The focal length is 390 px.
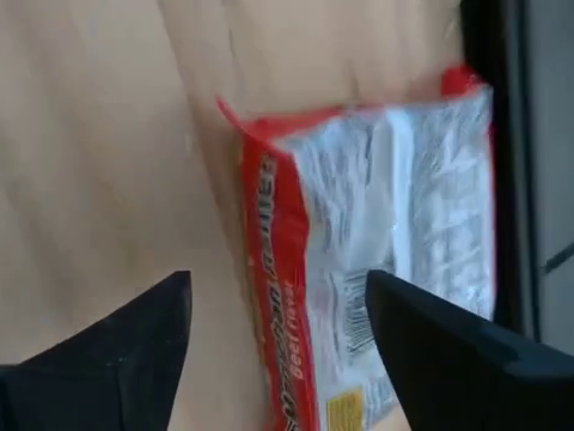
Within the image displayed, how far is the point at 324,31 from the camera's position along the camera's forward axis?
153 millimetres

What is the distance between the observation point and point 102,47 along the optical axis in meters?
0.11

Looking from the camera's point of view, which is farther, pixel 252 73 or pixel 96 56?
pixel 252 73

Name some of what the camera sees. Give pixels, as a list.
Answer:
- single red packet [382,229]

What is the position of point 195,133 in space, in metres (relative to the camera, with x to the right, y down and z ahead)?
(-0.031, -0.028, 0.129)

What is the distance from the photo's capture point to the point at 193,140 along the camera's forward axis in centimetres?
12.9

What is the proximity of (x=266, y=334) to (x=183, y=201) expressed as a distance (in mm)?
61

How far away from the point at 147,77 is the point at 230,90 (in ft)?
0.09

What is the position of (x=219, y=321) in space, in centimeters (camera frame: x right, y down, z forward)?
(-2.5, 3.9, 14.3)

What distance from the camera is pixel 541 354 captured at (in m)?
0.07

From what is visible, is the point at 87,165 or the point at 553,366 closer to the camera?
the point at 553,366

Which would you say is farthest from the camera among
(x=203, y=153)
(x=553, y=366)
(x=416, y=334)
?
(x=203, y=153)

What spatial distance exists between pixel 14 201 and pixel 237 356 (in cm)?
9.4

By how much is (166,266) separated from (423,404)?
0.09 m

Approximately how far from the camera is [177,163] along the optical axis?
0.13 m

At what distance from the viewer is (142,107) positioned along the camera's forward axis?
0.390 ft

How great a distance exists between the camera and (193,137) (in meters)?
0.13

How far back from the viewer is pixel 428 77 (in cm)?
18.7
